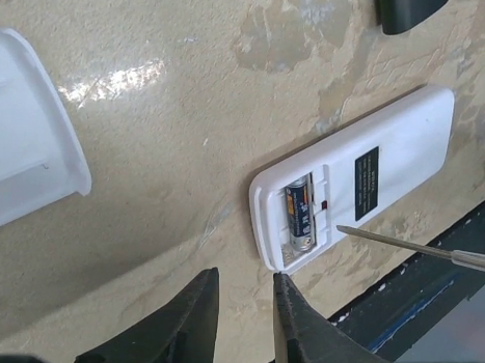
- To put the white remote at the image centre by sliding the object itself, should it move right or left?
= left
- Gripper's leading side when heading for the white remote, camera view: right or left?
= right
